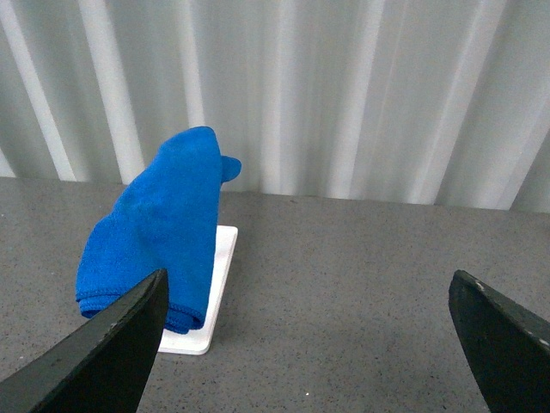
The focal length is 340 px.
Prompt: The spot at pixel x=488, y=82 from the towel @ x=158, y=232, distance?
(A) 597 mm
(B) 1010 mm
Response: A

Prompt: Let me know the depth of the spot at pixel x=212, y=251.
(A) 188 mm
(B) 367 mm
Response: B

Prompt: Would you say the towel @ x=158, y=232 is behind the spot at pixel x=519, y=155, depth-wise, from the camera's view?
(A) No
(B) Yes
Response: A

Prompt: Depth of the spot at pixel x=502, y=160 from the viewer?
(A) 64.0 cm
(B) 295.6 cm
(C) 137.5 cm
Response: A

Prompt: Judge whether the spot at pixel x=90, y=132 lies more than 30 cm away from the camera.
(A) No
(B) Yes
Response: B

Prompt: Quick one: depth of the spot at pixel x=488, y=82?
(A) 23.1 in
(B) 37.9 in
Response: A

